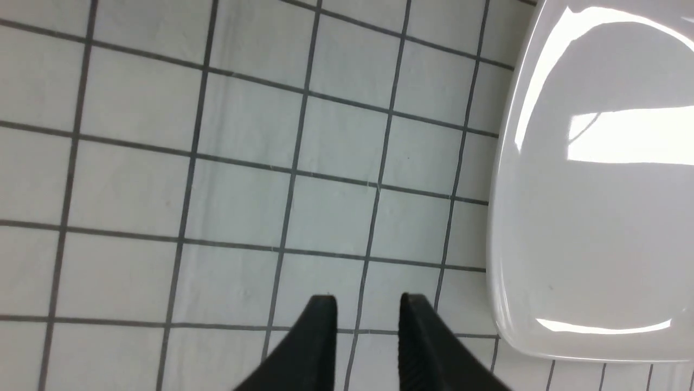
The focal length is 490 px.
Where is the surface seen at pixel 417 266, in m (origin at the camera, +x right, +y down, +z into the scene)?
(0.038, 0.037, 0.275)

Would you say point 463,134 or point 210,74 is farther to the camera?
point 463,134

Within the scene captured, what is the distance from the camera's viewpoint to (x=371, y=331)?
0.268m

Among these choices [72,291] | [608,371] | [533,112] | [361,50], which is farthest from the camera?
[608,371]

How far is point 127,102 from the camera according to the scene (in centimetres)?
21.5

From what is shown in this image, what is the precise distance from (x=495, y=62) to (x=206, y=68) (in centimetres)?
16.2

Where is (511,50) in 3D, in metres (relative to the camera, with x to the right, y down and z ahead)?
(0.095, -0.088, 0.288)

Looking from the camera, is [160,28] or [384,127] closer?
[160,28]

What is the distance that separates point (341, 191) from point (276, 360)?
17.3 cm

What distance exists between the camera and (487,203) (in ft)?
0.952

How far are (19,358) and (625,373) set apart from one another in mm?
367

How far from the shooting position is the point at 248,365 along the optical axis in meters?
0.244

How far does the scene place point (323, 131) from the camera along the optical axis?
249 millimetres

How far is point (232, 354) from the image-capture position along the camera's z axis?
241mm

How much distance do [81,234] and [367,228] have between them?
5.32 inches

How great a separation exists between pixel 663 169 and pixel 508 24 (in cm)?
14.7

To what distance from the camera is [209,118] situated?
0.747ft

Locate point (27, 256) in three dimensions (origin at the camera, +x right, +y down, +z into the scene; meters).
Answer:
(-0.134, 0.023, 0.205)

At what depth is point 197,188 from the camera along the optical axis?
228 millimetres

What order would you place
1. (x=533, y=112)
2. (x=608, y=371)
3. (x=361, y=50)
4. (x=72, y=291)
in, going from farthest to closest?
(x=608, y=371) → (x=533, y=112) → (x=361, y=50) → (x=72, y=291)

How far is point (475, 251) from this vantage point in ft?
0.949

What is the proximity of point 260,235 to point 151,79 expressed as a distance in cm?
8.6
